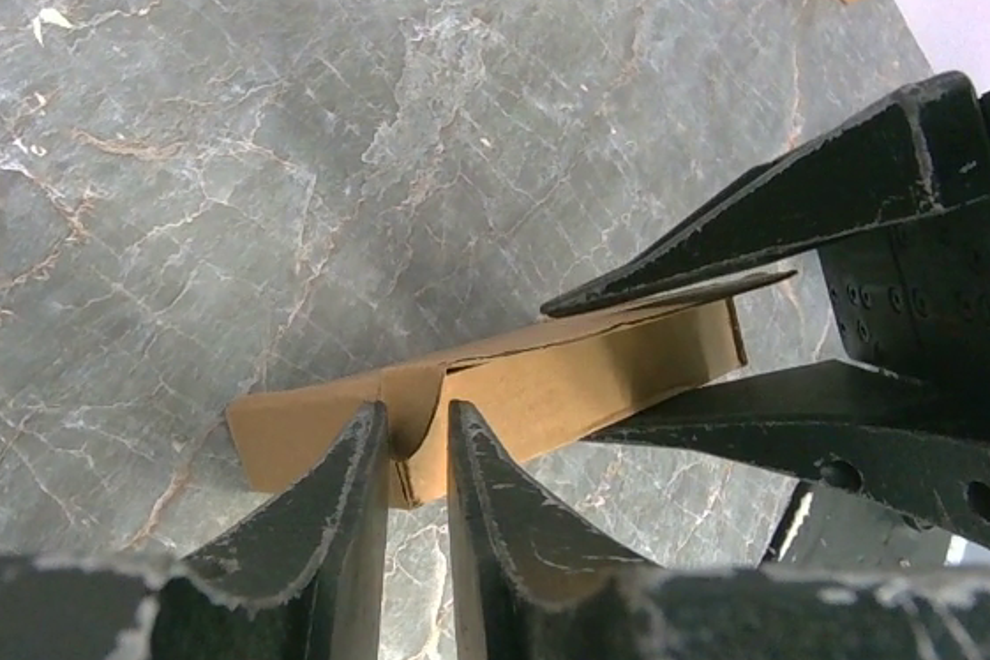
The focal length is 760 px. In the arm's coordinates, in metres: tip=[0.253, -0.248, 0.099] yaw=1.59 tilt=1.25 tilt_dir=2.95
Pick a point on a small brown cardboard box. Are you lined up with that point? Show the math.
Small brown cardboard box: pixel (565, 375)
Spot straight below the gripper: (266, 464)
Error right in the picture ≈ 0.050 m
Error up in the picture ≈ 0.018 m
Picture right, in the arm's axes = (cos(yaw), sin(yaw)) = (cos(1.59), sin(1.59)) = (-0.019, 1.000)
Picture up, in the arm's axes = (-sin(yaw), cos(yaw)) = (-1.000, -0.019)
Move = error right × picture right + error up × picture up = 0.050 × (-0.019, 1.000) + 0.018 × (-1.000, -0.019) = (-0.019, 0.050) m
New position = tip + move = (0.253, -0.248) + (-0.019, 0.050) = (0.234, -0.198) m
Distance to move = √((-0.019)² + 0.050²) = 0.053 m
Lined up (within 0.02 m)? 0.053 ≥ 0.02, so no
